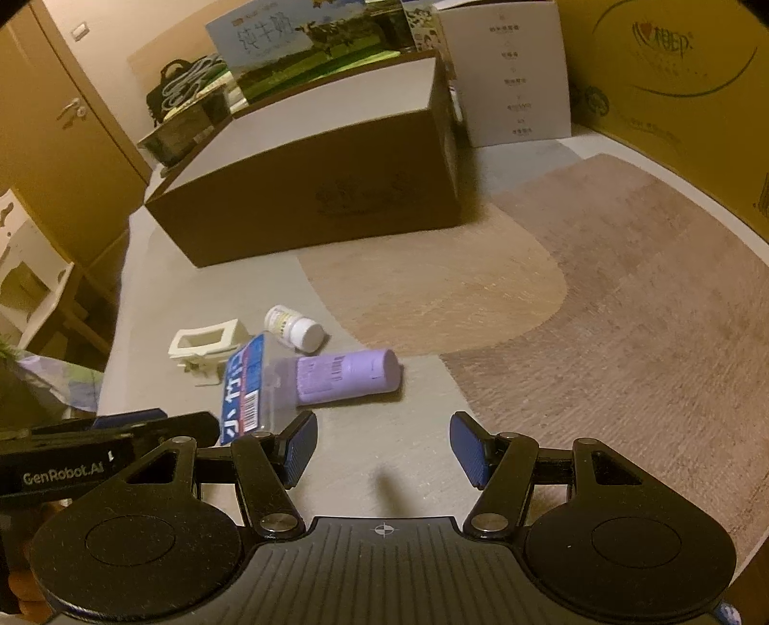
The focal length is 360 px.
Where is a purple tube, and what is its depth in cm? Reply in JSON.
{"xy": [337, 376], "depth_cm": 23.3}
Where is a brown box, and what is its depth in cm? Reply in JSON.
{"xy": [356, 155], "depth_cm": 26.6}
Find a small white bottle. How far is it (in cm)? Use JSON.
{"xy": [297, 331], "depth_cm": 26.9}
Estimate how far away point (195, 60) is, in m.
1.083
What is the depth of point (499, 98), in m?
0.331
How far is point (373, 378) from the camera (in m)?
0.225
